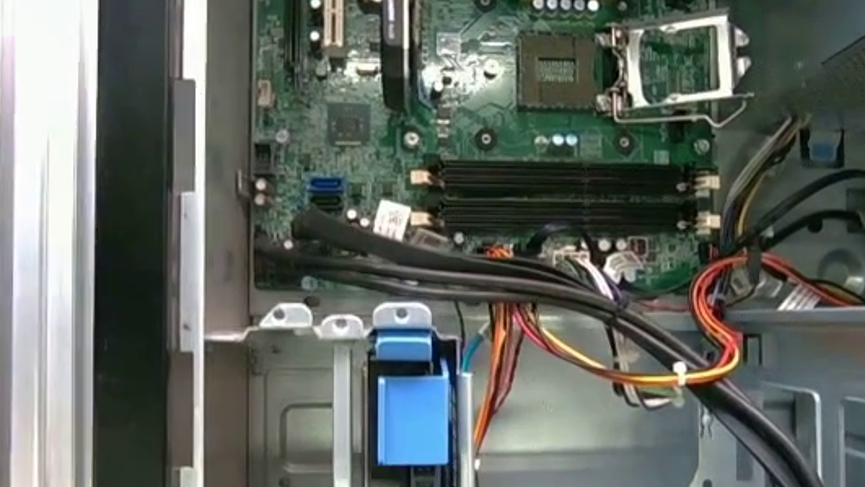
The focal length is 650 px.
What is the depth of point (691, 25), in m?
0.34
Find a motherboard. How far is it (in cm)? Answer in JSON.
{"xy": [447, 59], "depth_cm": 33.8}
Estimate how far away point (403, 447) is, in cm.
19.1
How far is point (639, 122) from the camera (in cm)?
34.5
